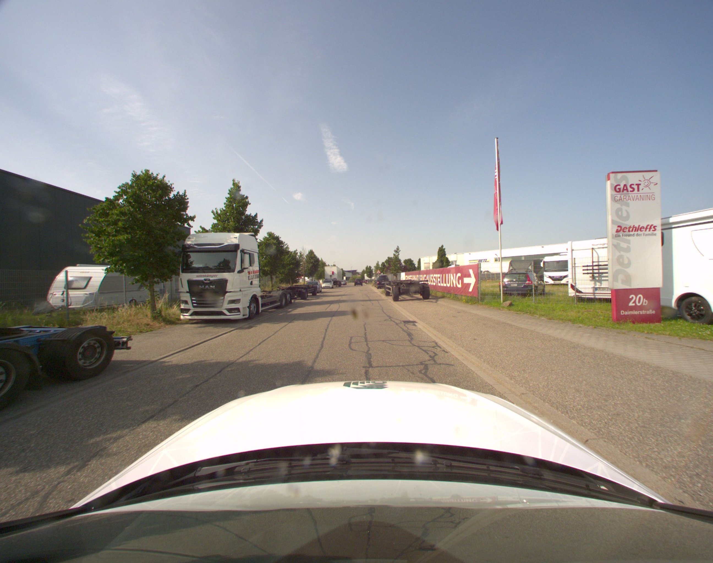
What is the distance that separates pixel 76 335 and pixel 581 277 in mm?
15944

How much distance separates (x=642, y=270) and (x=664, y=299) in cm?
129

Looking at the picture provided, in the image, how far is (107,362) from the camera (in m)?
5.01

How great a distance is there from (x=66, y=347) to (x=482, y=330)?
340 inches

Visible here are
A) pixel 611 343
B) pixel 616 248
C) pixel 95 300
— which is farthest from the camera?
pixel 95 300

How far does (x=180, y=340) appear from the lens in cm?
776

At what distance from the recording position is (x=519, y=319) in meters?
8.54

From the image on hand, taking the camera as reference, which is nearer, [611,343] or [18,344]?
[18,344]

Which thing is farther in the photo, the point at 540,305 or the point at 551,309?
the point at 540,305

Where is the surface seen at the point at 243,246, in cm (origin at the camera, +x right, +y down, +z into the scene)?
(-483, -133, 1087)

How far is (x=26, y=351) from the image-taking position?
3796 millimetres

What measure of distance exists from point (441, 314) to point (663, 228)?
22.0 ft

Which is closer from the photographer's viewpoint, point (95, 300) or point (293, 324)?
point (293, 324)

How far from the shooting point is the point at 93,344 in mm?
4775

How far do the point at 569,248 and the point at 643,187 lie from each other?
5106 mm

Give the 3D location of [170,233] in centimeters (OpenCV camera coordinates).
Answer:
(-765, -183, 1068)

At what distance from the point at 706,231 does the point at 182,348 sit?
13.1 metres

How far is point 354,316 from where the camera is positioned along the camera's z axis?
11438 mm

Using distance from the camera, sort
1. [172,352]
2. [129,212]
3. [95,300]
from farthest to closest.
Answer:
[95,300], [129,212], [172,352]

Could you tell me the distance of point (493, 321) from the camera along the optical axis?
8357 millimetres

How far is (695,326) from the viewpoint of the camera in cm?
611

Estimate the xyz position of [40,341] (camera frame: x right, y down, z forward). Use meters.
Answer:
(-5.20, 0.99, 4.33)

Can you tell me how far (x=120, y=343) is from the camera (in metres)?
5.42
